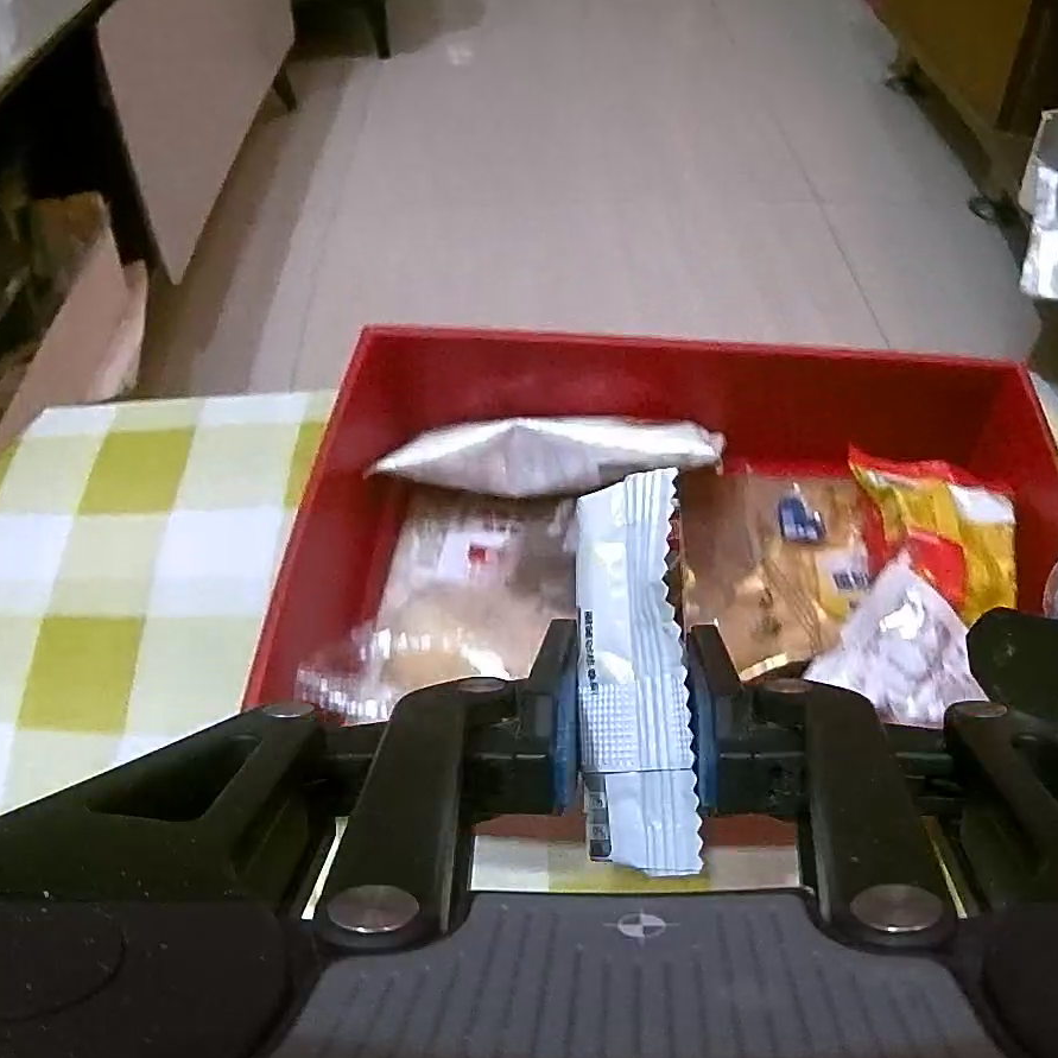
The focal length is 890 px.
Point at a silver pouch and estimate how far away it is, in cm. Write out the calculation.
Position in the image: (543, 457)
Edges: (379, 458), (721, 458)
Span in pixels = 721 - 379 = 342 px
Physical span ≈ 13.1 cm
Depth = focal length × physical span / span in pixels = 890 × 13.1 / 342 = 34.1 cm
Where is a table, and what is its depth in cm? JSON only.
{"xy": [86, 540], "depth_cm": 35.5}
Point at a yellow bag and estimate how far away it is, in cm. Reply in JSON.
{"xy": [944, 525], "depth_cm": 32.5}
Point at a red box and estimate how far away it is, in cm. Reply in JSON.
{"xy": [677, 380], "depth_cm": 37.2}
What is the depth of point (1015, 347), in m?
0.914
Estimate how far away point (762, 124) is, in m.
1.206
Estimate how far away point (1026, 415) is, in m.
0.351
